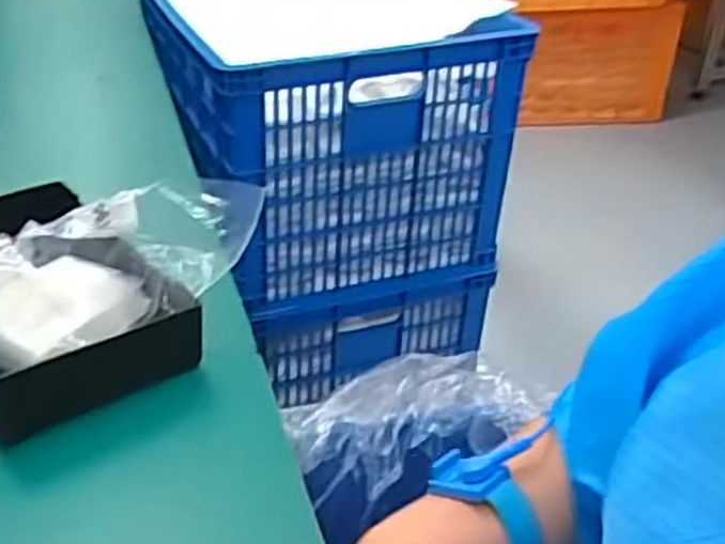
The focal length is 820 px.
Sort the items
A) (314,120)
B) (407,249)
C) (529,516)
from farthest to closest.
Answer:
(407,249)
(314,120)
(529,516)

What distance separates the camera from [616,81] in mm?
2811

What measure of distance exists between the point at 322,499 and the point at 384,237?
1.958 ft

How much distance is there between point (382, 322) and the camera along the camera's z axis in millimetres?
1358

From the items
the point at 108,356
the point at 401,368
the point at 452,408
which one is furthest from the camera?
the point at 401,368

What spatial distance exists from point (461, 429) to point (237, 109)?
0.517 metres

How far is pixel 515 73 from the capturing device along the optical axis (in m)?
1.223

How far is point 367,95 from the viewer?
1.167m

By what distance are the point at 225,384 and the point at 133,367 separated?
7.8 centimetres

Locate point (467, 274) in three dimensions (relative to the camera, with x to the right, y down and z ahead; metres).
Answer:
(0.168, 0.003, 1.363)

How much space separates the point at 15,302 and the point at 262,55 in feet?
5.644

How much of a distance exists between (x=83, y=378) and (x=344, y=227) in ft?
2.352

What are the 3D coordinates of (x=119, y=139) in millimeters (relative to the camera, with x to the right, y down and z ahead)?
(-425, -232, 1391)

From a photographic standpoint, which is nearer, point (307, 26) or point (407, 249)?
point (407, 249)

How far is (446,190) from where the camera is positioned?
1.285 metres

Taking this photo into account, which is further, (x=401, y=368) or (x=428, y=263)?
(x=428, y=263)

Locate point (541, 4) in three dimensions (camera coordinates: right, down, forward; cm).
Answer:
(54.0, -81.7, 256.1)

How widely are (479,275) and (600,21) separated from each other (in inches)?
62.59

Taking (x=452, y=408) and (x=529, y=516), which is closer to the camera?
(x=529, y=516)

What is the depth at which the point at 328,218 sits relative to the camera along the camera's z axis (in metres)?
1.215

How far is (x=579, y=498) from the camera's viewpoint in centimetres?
39.9

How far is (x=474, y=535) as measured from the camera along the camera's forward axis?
1.297 ft

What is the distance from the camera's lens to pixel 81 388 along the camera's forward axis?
0.555 metres
